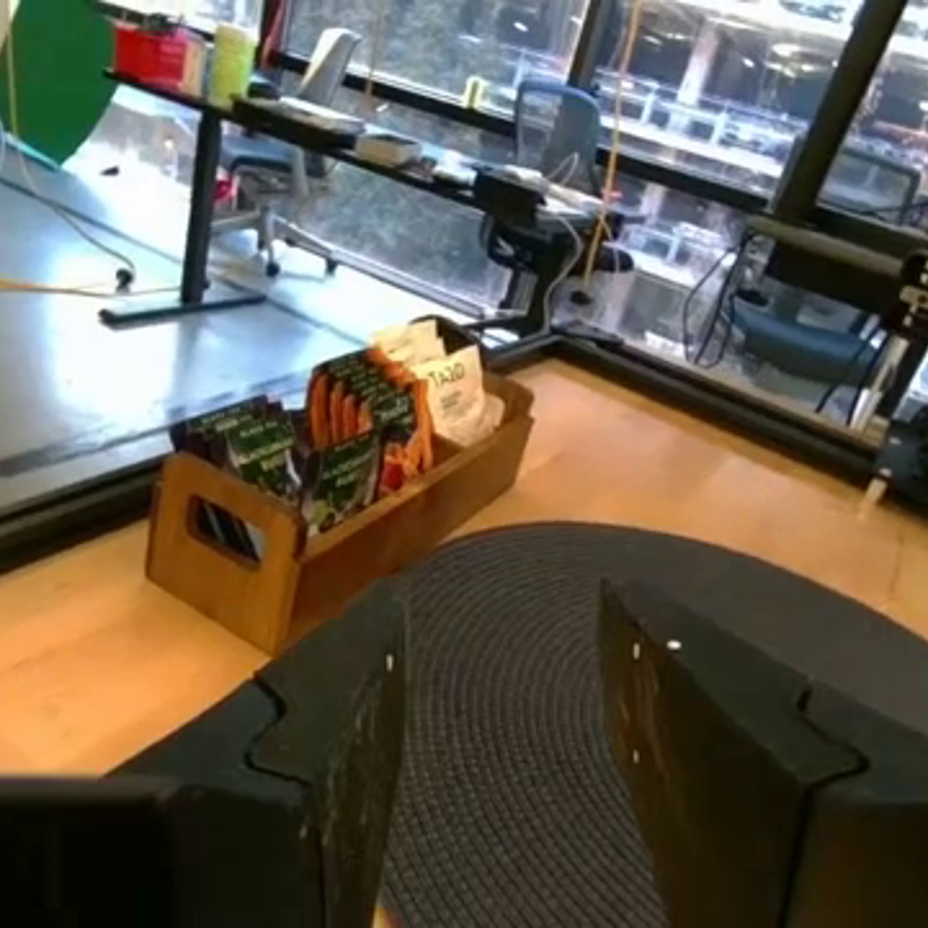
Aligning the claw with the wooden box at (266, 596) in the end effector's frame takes 3.1 in to the left and 4.2 in down.
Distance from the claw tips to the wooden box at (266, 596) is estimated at 9.6 in.
